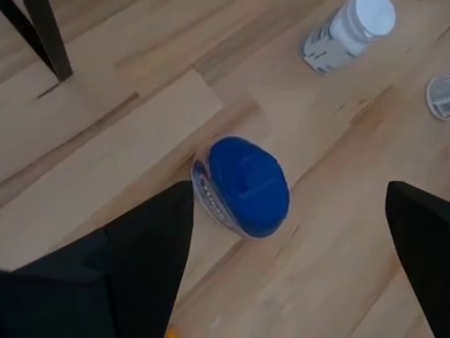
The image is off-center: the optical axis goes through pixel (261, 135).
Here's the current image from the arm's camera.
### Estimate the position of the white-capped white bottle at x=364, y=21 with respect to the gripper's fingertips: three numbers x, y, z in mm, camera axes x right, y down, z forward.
(69, -107, 174)

